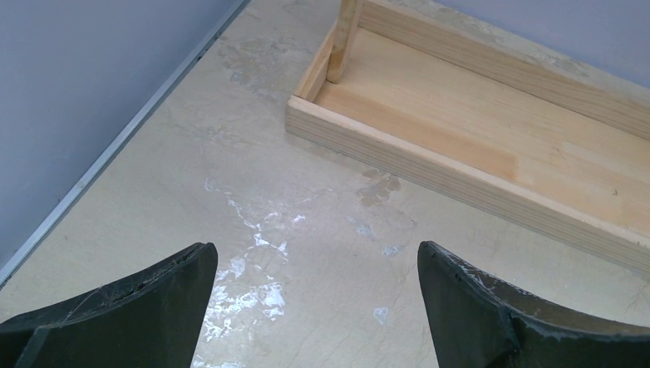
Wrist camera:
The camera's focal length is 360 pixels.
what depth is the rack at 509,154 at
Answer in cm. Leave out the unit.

46.9

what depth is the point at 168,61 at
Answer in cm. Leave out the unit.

49.1

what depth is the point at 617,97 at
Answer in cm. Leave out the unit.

48.7

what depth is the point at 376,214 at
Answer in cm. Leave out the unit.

41.0

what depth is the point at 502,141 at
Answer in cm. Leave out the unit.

47.7

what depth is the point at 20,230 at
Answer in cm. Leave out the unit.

36.9

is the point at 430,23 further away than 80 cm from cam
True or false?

false

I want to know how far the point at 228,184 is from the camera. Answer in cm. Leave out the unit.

40.6

